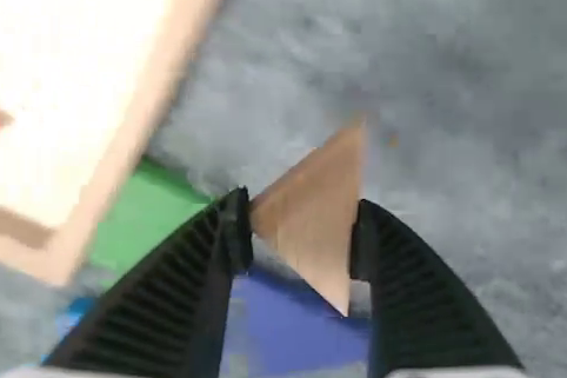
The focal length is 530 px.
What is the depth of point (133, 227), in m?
0.155
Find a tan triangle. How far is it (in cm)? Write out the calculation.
Position in the image: (315, 200)
Opposite edges: (251, 206), (356, 217)
Size in the image = sqrt((356 - 251)^2 + (217 - 206)^2) = 106 px
True size ≈ 2.4 cm
Distance = focal length * true size / size in the image = 530 * 2.4 / 106 = 12.0 cm
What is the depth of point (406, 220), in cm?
16.4
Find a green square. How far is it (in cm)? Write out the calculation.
Position in the image: (146, 212)
Opposite edges: (107, 268), (182, 175)
Size in the image = sqrt((182 - 107)^2 + (268 - 175)^2) = 119 px
True size ≈ 3.6 cm
Distance = focal length * true size / size in the image = 530 * 3.6 / 119 = 16.0 cm
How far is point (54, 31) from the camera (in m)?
0.135
